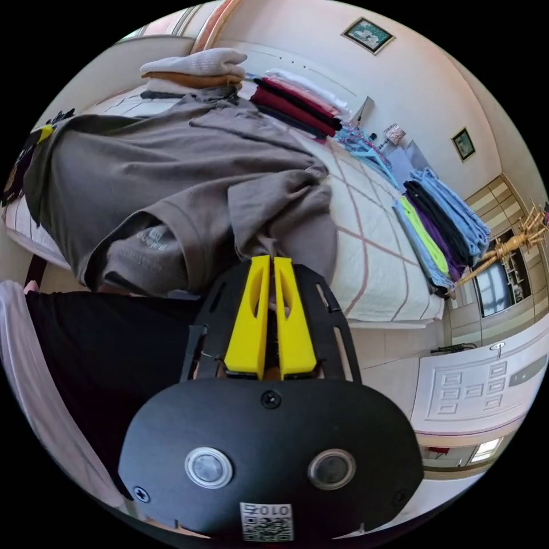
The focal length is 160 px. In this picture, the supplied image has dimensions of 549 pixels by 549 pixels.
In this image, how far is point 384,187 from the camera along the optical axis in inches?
24.00

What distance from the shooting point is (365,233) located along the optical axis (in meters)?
0.339

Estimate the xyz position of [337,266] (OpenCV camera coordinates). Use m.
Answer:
(0.110, -0.024, 0.272)

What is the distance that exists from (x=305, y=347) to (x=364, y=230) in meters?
0.371

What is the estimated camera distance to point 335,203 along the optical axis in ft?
1.048

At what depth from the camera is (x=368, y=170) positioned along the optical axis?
2.002 ft

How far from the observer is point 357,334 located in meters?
1.050

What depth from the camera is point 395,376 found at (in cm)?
110.7

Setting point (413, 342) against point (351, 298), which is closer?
point (351, 298)

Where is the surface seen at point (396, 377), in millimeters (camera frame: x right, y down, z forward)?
(1164, 937, 1106)

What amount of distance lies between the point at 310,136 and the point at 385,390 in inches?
71.33

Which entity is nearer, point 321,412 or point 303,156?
point 321,412

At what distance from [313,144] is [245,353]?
0.655m

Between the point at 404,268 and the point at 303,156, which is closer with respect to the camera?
the point at 303,156

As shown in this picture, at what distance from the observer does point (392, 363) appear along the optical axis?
112.7 centimetres

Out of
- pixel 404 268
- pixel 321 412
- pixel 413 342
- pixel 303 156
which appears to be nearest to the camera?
pixel 321 412

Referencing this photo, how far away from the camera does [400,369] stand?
116.9 cm

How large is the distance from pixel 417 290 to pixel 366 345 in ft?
2.824

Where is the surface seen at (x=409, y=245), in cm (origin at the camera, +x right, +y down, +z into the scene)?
(50.7, -13.0, 47.2)

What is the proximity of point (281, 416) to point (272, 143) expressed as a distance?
16.67 inches

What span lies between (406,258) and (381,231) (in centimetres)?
13.9

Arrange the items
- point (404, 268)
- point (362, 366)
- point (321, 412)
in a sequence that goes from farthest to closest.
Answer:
point (362, 366)
point (404, 268)
point (321, 412)

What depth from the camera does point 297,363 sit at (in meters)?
0.060
